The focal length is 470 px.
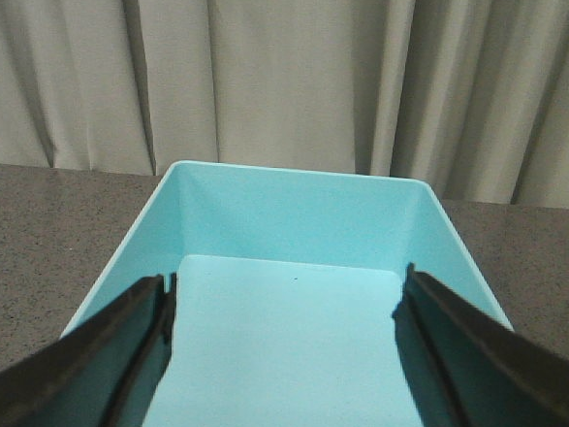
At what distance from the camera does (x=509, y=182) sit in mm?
647

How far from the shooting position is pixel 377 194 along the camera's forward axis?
0.447 meters

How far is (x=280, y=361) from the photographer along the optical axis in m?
0.369

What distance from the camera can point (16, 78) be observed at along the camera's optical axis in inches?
23.14

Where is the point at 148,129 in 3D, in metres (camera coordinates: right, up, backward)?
(-0.177, 0.110, -0.617)

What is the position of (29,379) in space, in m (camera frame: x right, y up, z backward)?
(-0.036, -0.023, -0.068)

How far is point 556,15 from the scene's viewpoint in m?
0.539

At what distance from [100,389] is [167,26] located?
527mm

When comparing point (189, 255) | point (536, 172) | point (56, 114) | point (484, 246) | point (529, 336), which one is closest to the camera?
point (529, 336)

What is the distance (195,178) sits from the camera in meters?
0.445

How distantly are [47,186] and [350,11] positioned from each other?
0.424 m

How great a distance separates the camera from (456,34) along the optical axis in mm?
549

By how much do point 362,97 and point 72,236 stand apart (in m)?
0.372

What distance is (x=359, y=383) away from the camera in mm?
356

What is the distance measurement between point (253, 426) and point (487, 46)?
516mm

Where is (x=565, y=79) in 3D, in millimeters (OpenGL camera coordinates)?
(353, 169, -597)

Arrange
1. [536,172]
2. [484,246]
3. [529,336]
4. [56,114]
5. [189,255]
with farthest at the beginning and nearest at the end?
1. [536,172]
2. [56,114]
3. [484,246]
4. [189,255]
5. [529,336]

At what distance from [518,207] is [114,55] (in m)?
0.556

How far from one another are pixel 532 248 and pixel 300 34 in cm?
36.5

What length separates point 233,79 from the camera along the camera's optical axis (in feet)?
1.922

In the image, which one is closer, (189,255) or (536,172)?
(189,255)

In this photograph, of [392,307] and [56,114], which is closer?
[392,307]

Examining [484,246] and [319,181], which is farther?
[484,246]
